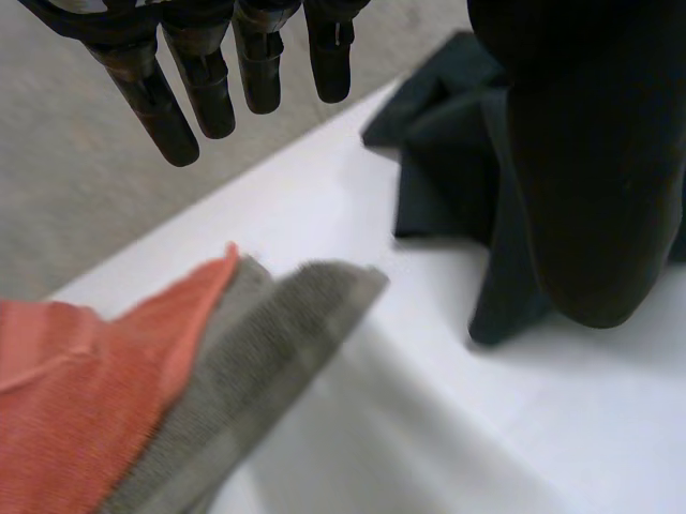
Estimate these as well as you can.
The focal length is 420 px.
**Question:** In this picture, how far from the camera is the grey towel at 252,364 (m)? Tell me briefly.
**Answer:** Measured from the camera, the grey towel at 252,364 is 0.258 metres away.

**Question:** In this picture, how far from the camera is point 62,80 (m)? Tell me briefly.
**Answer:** Measured from the camera, point 62,80 is 0.491 metres away.

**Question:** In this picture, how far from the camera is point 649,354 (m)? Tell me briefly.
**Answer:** Measured from the camera, point 649,354 is 0.181 metres away.

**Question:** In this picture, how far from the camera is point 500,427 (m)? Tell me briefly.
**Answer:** Measured from the camera, point 500,427 is 0.180 metres away.

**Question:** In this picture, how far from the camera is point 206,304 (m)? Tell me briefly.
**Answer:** Measured from the camera, point 206,304 is 0.315 metres away.

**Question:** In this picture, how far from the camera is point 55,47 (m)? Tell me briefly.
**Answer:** Measured from the camera, point 55,47 is 0.478 metres away.

